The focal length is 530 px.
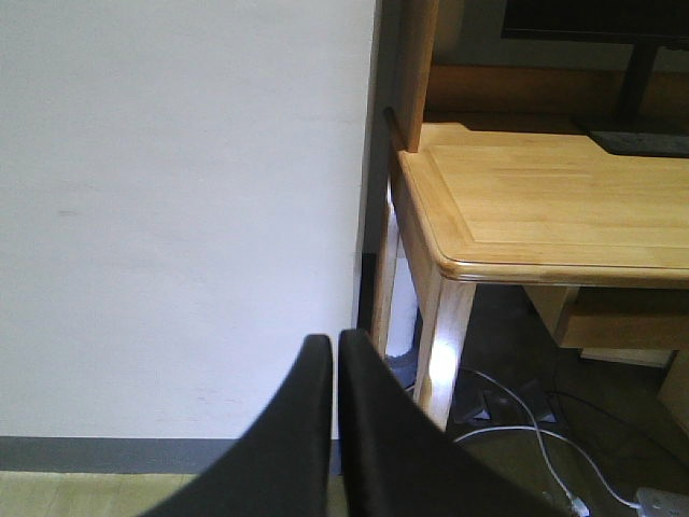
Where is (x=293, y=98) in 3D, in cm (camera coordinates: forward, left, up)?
(73.7, 5.5, 19.0)

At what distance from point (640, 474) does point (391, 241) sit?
0.78 metres

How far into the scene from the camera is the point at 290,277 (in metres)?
0.89

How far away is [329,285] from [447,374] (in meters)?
0.31

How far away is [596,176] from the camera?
2.412 feet

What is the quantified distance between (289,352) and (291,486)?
0.93 metres

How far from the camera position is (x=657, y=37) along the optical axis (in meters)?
0.80

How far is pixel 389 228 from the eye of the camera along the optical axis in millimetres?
1025

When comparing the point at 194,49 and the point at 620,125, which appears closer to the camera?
the point at 194,49

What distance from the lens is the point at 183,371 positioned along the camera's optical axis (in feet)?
3.23

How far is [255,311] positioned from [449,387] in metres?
0.39

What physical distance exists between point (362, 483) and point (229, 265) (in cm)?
82.0

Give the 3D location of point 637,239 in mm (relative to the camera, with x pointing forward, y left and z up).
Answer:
(587, -332, -4)

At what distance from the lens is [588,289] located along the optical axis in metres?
0.58

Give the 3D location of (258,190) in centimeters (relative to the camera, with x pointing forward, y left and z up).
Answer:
(80.6, 11.2, 7.0)

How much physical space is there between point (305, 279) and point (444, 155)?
0.992 feet

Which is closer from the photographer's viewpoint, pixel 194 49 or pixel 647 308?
pixel 647 308

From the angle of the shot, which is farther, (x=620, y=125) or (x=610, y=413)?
(x=610, y=413)

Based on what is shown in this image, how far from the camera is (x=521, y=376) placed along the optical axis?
1444mm

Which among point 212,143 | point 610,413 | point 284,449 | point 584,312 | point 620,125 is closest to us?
point 284,449

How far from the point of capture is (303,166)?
2.583 ft

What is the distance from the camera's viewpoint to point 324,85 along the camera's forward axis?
0.73m

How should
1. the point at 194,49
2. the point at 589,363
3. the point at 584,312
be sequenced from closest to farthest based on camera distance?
the point at 584,312 → the point at 194,49 → the point at 589,363
